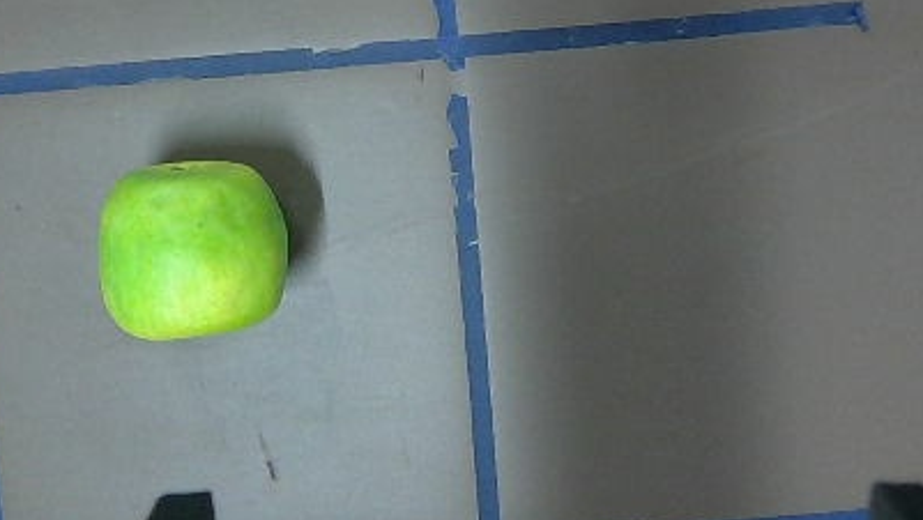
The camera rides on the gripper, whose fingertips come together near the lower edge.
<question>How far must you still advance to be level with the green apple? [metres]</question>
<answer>0.263</answer>
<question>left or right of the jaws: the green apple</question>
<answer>left</answer>
